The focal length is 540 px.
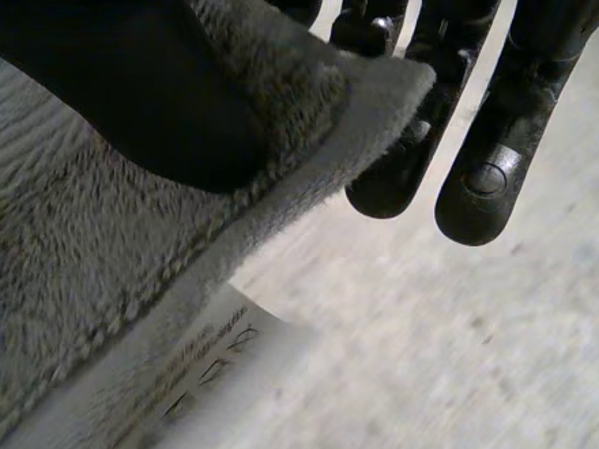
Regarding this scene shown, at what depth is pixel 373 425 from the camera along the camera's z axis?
1.727 ft

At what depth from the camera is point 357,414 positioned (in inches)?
20.78

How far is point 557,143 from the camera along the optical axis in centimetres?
75.4

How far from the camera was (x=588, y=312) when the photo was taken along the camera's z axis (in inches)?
25.18

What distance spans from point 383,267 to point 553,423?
24.6cm

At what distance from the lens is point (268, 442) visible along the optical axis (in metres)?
0.51

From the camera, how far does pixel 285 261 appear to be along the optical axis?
1.935ft

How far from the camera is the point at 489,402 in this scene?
1.845ft

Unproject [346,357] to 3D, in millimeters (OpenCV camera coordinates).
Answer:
(48, 137, 551)

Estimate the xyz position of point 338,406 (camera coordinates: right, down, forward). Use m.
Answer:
(0.038, 0.180, 0.527)

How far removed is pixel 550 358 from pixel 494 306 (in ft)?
0.27

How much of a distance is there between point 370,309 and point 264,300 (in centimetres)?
11.5

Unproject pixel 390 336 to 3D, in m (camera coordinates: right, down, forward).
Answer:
(0.097, 0.120, 0.570)

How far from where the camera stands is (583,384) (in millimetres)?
596

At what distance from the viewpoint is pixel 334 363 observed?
54.5cm
